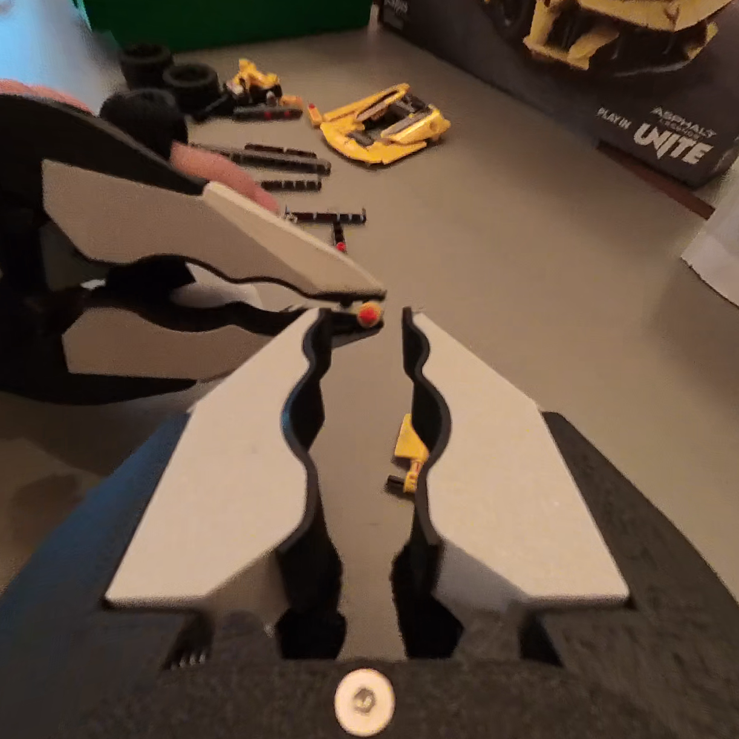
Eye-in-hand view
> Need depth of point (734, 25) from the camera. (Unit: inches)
12.6 inches
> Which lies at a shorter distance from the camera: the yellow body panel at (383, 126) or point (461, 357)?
Point (461, 357)
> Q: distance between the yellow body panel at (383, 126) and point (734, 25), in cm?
24.9 centimeters
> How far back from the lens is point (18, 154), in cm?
12.7 centimeters
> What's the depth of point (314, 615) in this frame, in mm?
187 millimeters
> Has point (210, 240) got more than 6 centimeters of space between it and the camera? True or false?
True
